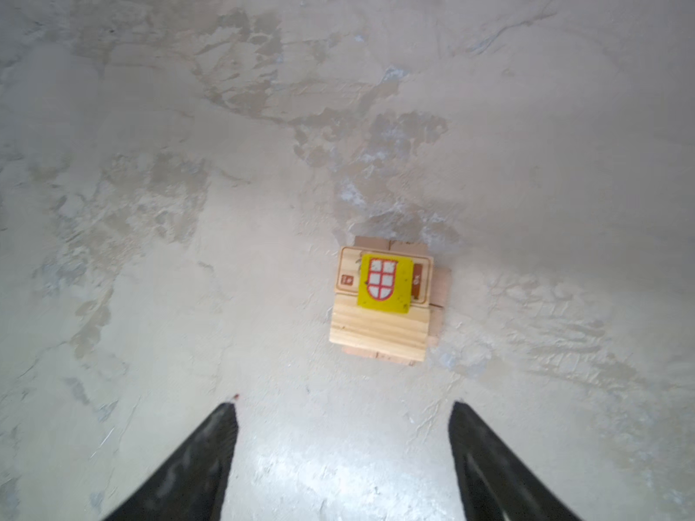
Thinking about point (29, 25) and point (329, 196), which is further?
point (29, 25)

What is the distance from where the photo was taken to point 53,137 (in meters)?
0.33

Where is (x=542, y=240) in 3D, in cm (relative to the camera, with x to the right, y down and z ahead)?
(13.4, -1.3, 20.5)

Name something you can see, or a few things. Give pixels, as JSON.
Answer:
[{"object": "yellow window block", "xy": [384, 284]}]

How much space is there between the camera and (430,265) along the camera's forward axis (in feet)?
0.58

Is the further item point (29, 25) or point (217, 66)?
point (29, 25)

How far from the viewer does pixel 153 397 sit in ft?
0.86

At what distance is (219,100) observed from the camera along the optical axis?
11.16 inches

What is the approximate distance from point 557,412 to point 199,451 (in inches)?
8.42

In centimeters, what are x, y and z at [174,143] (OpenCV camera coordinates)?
(-17.3, -11.0, 29.0)

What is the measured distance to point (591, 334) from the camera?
7.58 inches

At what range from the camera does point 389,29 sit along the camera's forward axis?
0.25 m

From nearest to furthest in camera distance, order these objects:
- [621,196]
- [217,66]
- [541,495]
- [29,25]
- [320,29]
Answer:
[541,495]
[621,196]
[320,29]
[217,66]
[29,25]

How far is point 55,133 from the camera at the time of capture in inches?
13.15

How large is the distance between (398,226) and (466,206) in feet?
0.17

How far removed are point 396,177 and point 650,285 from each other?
176 millimetres

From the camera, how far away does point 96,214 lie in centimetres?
30.4

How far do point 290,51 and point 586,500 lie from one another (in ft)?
1.27
